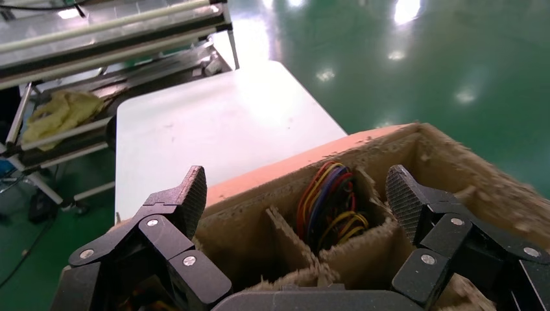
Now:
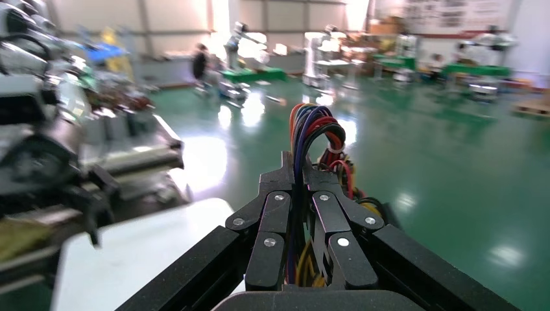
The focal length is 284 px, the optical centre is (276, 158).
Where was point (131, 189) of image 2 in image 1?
[177, 65]
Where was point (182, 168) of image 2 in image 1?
[229, 29]
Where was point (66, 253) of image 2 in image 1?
[117, 116]
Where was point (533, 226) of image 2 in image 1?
out of view
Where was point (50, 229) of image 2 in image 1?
[103, 101]
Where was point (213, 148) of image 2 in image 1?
[257, 24]
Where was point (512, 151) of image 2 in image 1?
out of view
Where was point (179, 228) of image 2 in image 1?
[231, 92]
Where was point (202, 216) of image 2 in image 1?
[254, 79]
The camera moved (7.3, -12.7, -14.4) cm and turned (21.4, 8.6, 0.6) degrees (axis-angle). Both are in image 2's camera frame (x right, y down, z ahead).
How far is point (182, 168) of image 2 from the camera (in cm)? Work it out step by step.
Same point in image 1: (229, 29)
Lens distortion: small
With the camera's turn undone = (229, 29) rotated by (-21.4, -8.6, -0.6) degrees = (189, 142)
Parallax in y = 142 - 168 = -26 px
Pixels from centre = 142 - 158 = -16 px
Depth = (focal length × move down - pixels from centre × move ahead) / parallax = (284 × (-12.7) - (-16) × (-14.4)) / (-26) = (-3606.8 - 230.4) / (-26) = -3837.2 / (-26) = 147.6 cm
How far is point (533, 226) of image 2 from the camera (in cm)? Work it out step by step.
Same point in image 1: out of view, so can't triangulate
Depth ≈ 217.7 cm
